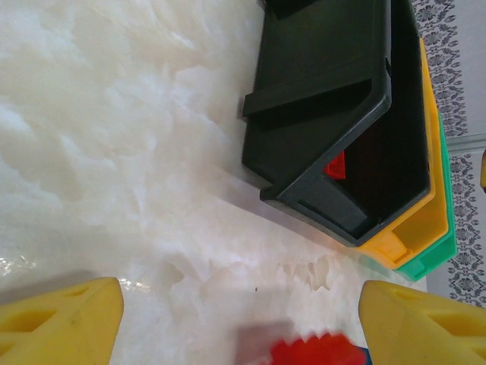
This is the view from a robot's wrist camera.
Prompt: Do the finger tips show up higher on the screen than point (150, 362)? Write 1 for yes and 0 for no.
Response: 1

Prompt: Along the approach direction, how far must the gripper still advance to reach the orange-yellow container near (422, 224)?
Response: about 18.3 cm

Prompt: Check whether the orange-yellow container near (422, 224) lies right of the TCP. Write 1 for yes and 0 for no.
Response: 1

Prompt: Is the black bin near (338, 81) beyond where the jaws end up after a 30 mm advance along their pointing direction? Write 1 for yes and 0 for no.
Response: 1

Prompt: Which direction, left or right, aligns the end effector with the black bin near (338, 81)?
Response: right

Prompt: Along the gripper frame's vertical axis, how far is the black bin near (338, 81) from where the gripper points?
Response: 5.5 cm up

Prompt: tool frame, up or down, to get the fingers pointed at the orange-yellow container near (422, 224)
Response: down

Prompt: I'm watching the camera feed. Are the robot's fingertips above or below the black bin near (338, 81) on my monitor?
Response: below

